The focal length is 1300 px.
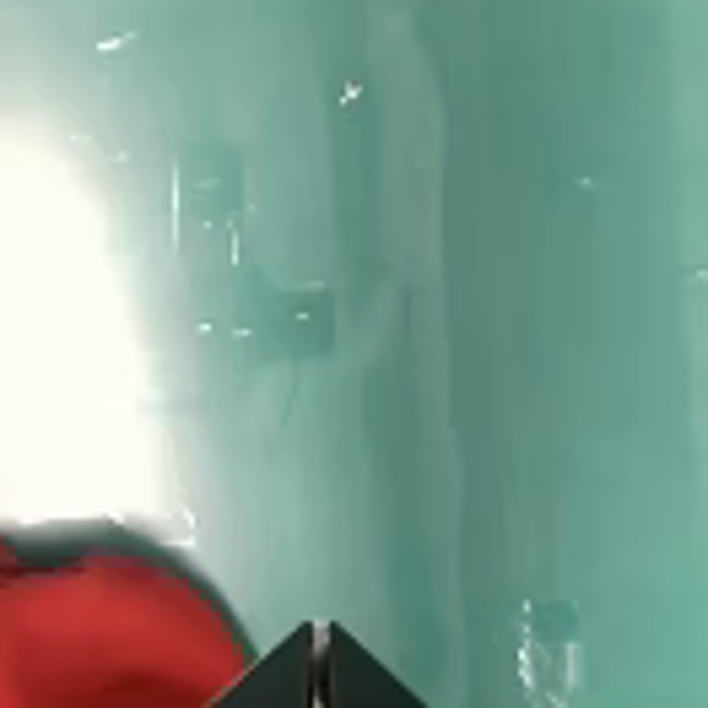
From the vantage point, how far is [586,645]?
0.381m

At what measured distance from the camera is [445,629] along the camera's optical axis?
37.7 centimetres

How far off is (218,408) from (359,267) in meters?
0.055

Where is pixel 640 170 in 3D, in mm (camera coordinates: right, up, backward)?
(79, 50, -364)

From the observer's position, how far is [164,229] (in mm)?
357

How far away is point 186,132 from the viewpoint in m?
0.355

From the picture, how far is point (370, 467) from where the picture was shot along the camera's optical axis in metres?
0.369

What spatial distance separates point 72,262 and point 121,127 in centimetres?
3.9

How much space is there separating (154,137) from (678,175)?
144 millimetres

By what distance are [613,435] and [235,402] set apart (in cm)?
10.8

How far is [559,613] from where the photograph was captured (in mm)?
379

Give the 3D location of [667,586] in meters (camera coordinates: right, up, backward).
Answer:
(0.092, -0.068, -0.380)

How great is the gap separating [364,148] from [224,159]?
0.038 metres

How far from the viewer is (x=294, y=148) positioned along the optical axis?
357 mm

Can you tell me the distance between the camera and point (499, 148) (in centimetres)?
36.1

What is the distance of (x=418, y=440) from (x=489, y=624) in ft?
0.194

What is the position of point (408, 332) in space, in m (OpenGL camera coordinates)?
(0.015, 0.006, -0.365)

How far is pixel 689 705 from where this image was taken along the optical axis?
15.19 inches
